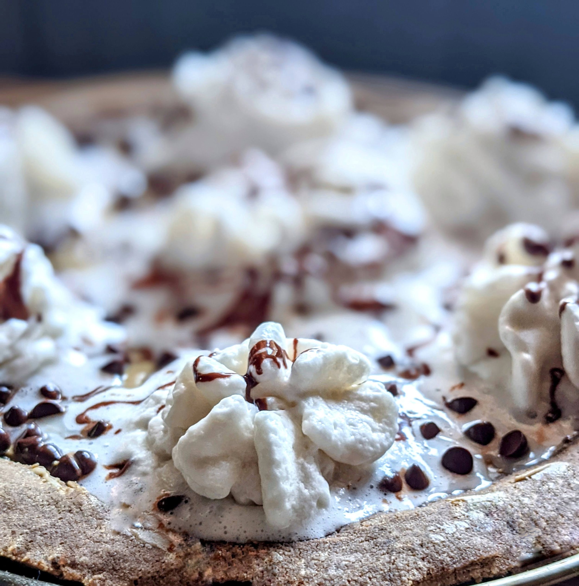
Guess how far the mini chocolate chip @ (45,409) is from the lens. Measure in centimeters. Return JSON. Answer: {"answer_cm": 17.9}
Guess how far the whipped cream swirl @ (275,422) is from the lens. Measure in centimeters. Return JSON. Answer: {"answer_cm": 16.0}
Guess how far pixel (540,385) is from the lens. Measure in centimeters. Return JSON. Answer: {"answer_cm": 17.9}
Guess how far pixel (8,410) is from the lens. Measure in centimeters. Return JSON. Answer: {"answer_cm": 17.8}
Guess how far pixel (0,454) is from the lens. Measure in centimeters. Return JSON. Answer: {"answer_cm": 17.2}
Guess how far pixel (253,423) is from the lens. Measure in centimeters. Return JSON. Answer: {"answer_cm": 16.1}
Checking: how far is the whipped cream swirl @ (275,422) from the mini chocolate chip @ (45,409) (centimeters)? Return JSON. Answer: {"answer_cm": 4.5}
